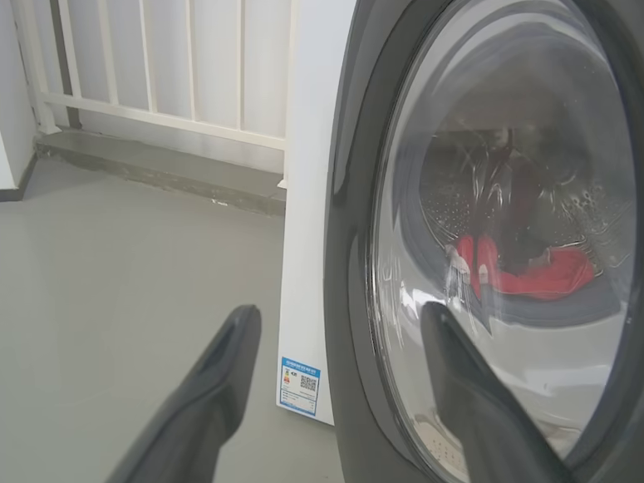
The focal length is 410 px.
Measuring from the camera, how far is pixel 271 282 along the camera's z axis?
3.587ft

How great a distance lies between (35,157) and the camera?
166.0 centimetres

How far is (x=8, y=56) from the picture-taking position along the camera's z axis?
138.6 cm

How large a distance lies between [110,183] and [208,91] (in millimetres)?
547

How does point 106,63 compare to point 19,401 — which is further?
point 106,63

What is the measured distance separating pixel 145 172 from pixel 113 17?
50.6cm

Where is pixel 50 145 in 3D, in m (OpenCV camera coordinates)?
(-0.987, -0.346, 1.527)

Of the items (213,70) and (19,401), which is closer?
(19,401)

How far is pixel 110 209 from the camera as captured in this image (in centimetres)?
140.6

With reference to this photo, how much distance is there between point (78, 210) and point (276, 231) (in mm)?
690

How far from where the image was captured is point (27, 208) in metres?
1.41

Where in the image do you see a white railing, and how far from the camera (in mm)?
(190, 51), 1353 mm

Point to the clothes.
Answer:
[557, 278]

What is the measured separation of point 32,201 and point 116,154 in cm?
33.6

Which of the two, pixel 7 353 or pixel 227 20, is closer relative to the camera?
pixel 7 353

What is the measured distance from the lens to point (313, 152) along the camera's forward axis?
0.47 m

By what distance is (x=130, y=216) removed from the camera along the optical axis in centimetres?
134.5

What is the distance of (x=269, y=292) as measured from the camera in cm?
103.6

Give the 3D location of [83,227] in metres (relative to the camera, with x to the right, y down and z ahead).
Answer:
(-0.747, -0.041, 1.300)
